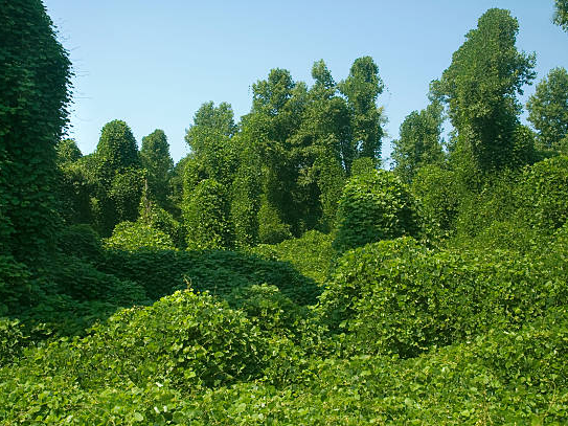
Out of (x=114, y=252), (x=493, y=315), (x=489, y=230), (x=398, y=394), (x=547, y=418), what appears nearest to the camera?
(x=547, y=418)

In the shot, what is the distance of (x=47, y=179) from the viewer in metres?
6.78

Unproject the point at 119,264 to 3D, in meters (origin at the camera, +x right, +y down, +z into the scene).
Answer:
(-3.78, 1.18, 10.45)

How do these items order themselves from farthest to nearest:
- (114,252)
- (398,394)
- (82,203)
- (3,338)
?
1. (82,203)
2. (114,252)
3. (3,338)
4. (398,394)

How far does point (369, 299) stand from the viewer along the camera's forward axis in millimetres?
5780

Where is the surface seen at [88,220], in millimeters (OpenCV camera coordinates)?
(-8740, 326, 20254)

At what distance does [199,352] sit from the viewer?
4325 mm

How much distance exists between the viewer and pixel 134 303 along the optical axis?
284 inches

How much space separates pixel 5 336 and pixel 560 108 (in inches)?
1522

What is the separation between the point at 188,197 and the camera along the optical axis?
21.4 metres

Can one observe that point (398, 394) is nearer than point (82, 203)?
Yes

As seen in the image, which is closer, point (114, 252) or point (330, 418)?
point (330, 418)

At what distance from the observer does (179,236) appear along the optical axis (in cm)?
2063

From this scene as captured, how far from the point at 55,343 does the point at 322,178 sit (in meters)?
23.1

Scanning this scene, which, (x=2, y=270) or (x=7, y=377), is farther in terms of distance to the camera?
(x=2, y=270)

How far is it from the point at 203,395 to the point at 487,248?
442 inches

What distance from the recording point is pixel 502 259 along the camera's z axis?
258 inches

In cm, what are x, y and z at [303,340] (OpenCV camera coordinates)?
(24, 152, 544)

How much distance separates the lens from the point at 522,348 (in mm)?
3992

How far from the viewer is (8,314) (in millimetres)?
5174

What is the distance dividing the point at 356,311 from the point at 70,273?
4670 mm

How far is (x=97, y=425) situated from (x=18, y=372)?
63.9 inches

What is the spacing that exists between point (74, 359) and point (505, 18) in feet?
66.4
